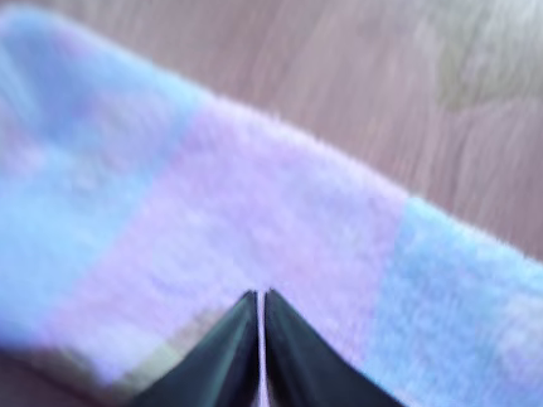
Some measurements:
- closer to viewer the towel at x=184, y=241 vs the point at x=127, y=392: point at x=127, y=392
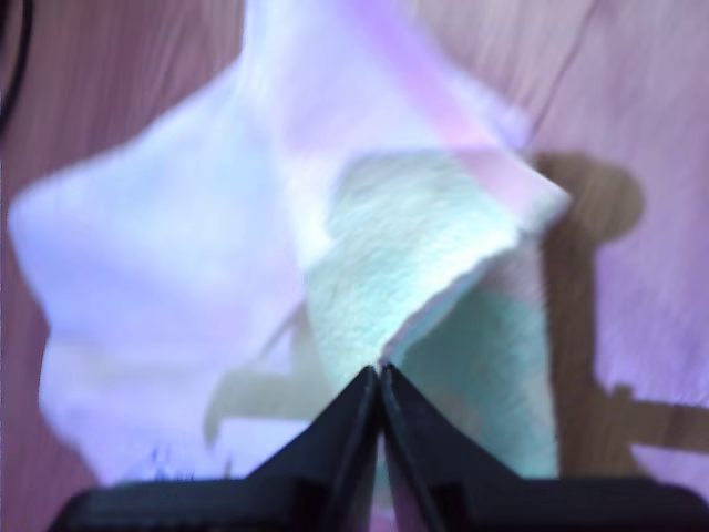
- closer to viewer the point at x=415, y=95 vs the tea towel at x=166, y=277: point at x=415, y=95
